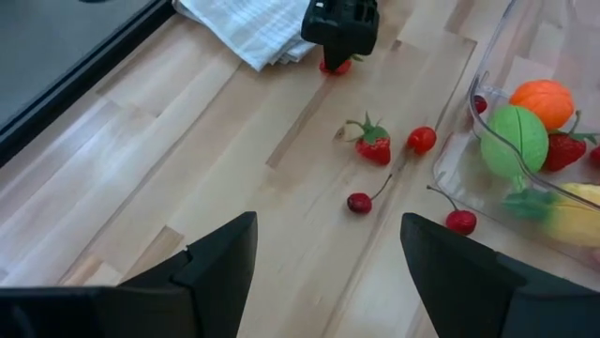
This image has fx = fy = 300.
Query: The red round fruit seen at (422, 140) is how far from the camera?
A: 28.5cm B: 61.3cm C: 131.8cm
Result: A
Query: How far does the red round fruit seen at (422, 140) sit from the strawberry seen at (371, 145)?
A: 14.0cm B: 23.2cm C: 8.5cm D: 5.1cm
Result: D
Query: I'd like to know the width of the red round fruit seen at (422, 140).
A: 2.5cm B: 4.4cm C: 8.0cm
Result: A
